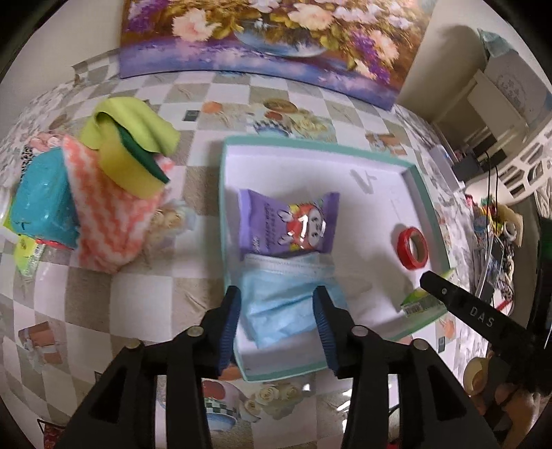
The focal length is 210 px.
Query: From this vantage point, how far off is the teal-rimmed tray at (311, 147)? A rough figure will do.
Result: 9 in
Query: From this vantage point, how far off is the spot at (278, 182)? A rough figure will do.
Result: 9 in
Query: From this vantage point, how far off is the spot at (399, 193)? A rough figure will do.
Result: 11 in
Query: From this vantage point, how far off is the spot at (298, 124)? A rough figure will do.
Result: 11 in
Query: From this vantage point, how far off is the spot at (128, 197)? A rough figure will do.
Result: 6 in
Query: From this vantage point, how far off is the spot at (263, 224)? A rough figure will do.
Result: 7 in
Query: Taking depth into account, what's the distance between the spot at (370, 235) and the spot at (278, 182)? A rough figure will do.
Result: 5 in
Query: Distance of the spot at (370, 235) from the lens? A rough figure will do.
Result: 9 in
